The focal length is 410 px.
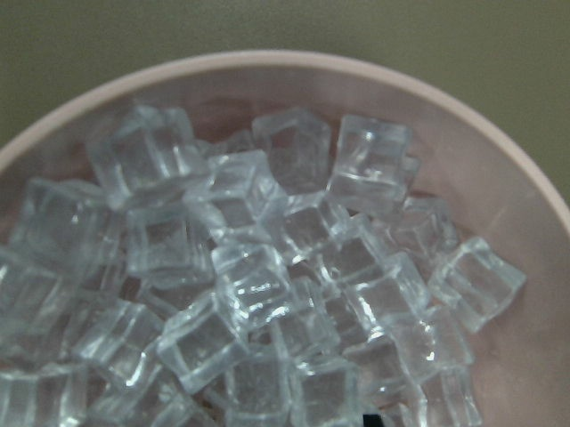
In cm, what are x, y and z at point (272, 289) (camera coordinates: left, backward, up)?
(0.5, -13.6, -2.6)

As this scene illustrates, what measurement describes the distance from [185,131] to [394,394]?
0.125 meters

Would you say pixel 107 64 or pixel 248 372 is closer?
pixel 248 372

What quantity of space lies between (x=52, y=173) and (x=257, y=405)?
101 millimetres

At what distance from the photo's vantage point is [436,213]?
15.3cm

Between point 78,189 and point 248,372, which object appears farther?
point 248,372

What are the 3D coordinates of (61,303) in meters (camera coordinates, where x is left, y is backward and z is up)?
(0.067, -0.123, -0.027)

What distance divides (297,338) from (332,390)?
2.3 cm

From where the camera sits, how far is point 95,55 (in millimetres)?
182

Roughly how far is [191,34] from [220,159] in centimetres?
9.0

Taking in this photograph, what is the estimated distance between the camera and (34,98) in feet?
0.595

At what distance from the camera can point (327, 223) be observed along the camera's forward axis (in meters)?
0.141

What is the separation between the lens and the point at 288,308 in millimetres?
140

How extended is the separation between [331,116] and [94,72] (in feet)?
0.382

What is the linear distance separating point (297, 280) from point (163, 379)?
58 millimetres

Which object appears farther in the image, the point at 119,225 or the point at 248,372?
the point at 248,372

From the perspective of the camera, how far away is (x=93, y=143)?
4.11 inches

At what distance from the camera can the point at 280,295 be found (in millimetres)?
137

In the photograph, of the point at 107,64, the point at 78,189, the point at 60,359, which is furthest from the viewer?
the point at 107,64

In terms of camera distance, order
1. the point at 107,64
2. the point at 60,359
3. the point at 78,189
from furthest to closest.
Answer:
the point at 107,64 > the point at 60,359 > the point at 78,189

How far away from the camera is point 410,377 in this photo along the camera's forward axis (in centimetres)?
15.8

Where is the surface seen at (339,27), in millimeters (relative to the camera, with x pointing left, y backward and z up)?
(-25, -193, 87)

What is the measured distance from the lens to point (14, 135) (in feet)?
0.599
